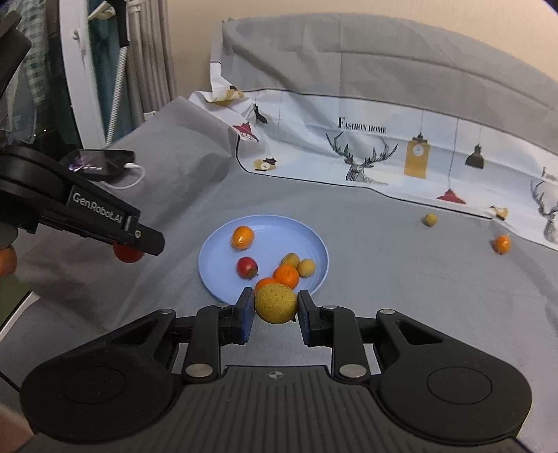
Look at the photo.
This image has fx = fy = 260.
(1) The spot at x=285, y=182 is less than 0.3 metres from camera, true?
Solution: no
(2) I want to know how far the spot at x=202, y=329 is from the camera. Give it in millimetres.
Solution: Around 79 millimetres.
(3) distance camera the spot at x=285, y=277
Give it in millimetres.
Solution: Depth: 348 millimetres.
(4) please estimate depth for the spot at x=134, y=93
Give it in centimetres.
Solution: 72.3 centimetres, roughly.
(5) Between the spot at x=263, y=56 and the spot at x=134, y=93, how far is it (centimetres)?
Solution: I'd say 49.2 centimetres.
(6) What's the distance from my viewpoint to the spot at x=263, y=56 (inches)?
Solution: It's 22.6 inches away.
